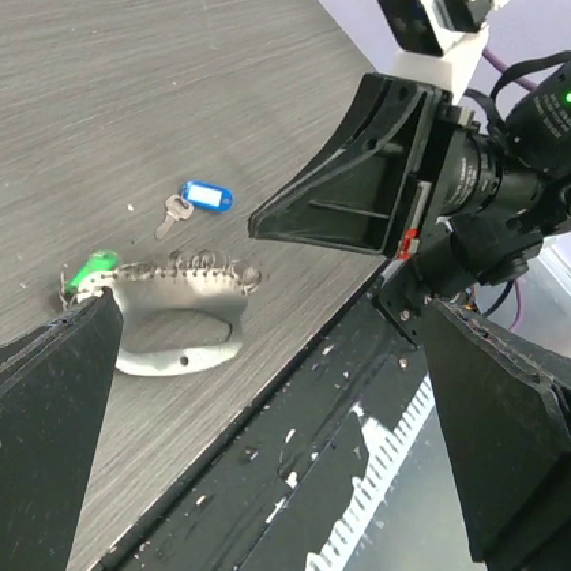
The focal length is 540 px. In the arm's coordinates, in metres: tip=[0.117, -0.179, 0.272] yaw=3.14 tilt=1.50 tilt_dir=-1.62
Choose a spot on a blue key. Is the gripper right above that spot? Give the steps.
Blue key: pixel (209, 196)
Spot straight below the gripper: (61, 479)
Gap right in the image ≈ 0.075 m
Gap up in the image ≈ 0.249 m
Image right, in the arm's axes = (cos(yaw), sin(yaw)) = (cos(3.14), sin(3.14)) = (-1.000, 0.002)
Image up, in the arm's axes = (-sin(yaw), cos(yaw)) = (-0.002, -1.000)
Move = gap right × image right + gap up × image up = 0.075 × (-1.000, 0.002) + 0.249 × (-0.002, -1.000) = (-0.075, -0.249) m
Target = tip + move = (0.117, -0.179) + (-0.075, -0.249) = (0.042, -0.428) m
Distance to move = √((-0.075)² + (-0.249)²) = 0.260 m
Lined up (within 0.02 m)? 0.260 ≥ 0.02, so no
